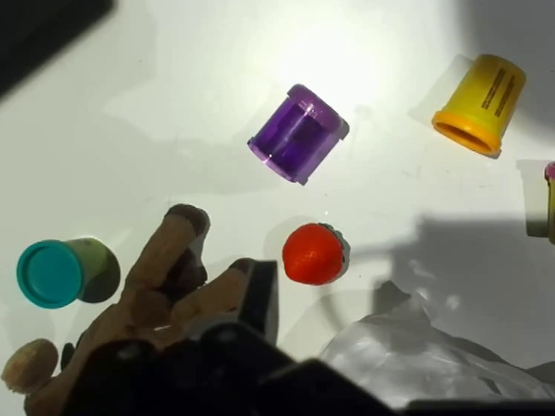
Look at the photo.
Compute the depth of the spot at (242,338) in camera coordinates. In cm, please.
About 11.5 cm.

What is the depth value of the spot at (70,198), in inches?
About 18.6 in.

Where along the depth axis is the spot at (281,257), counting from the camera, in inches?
About 17.3 in.

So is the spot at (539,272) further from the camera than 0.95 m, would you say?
Nope.

